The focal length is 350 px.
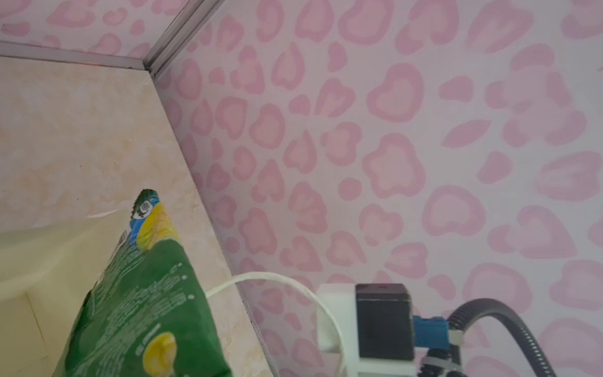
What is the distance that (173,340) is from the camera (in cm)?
9.2

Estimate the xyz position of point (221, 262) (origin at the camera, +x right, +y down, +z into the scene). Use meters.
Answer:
(-0.149, 0.127, 0.619)

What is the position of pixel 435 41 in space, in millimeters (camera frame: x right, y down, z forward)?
(158, -170, 513)

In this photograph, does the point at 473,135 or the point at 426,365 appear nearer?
the point at 426,365

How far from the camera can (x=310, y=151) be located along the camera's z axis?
605 millimetres

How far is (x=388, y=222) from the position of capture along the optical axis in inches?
22.56

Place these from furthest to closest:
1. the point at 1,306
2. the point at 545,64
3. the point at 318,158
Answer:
the point at 318,158 > the point at 545,64 > the point at 1,306

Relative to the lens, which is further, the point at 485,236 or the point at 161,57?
the point at 161,57

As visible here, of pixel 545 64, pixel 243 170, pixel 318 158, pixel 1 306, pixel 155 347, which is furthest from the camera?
pixel 243 170

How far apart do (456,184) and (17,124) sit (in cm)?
59.0

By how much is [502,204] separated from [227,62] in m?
0.464

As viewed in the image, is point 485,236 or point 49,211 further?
point 485,236

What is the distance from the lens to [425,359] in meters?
0.193

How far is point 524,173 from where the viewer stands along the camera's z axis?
1.637 feet

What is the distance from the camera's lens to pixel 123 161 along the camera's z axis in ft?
1.706

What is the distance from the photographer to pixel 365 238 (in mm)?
592

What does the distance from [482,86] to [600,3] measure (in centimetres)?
10.9

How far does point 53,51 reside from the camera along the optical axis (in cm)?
49.6

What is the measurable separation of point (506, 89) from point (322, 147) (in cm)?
23.4

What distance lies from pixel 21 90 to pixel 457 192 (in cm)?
60.9

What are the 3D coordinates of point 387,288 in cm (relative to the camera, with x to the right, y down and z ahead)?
(4.1, 4.8, 18.7)

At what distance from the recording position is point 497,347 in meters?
0.538

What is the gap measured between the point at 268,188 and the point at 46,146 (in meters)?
0.367
